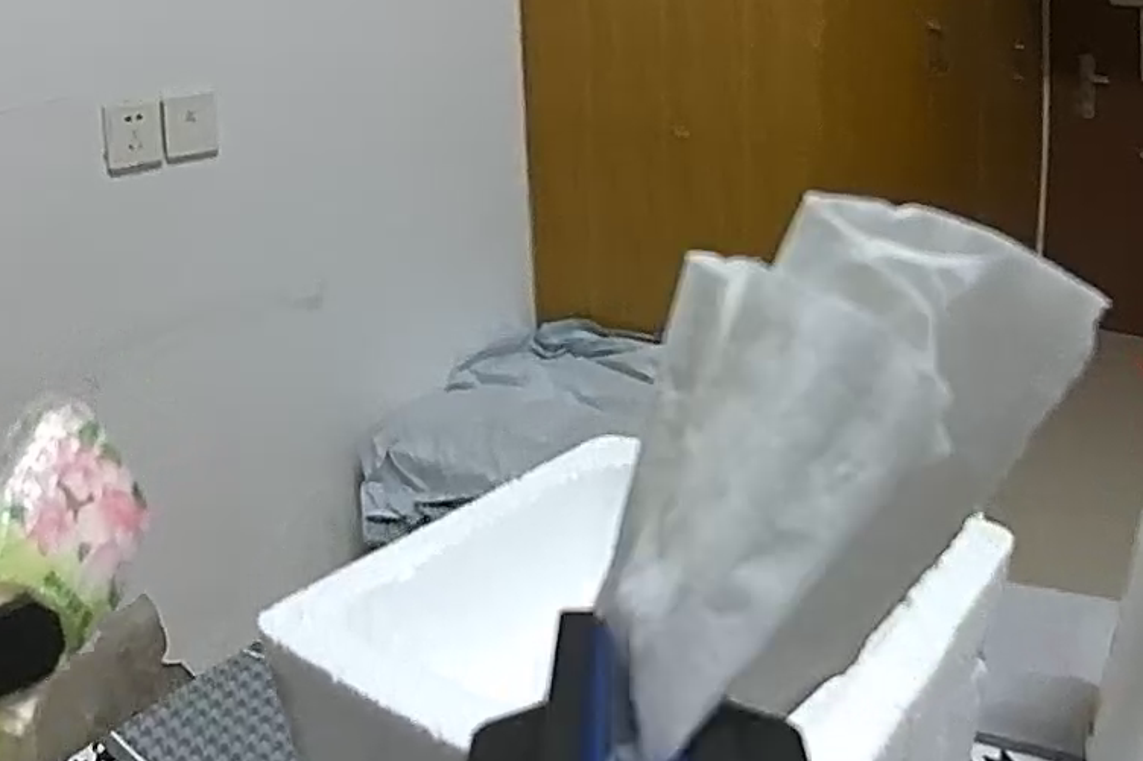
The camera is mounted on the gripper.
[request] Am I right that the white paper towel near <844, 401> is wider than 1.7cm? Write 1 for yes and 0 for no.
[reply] 1
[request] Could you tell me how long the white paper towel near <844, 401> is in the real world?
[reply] Roughly 6.3cm at its longest.
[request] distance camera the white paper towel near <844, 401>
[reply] Roughly 9.9cm.
